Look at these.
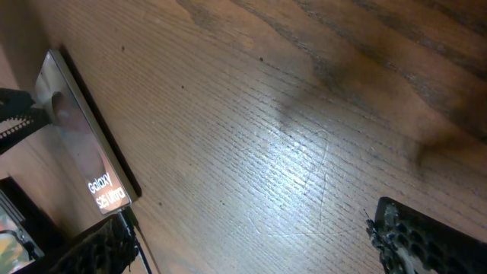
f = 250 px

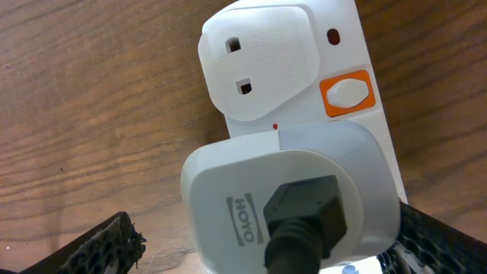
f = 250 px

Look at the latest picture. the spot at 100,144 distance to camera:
0.157 metres.
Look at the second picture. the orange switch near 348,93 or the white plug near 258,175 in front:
The white plug.
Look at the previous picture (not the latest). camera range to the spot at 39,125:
0.272 metres.
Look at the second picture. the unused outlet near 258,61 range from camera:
0.105 metres.
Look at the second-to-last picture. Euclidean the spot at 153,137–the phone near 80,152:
0.122 metres.
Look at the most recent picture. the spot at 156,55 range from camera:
0.143 metres.
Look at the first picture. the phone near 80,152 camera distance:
0.263 metres.
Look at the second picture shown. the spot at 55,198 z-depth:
0.169 metres.
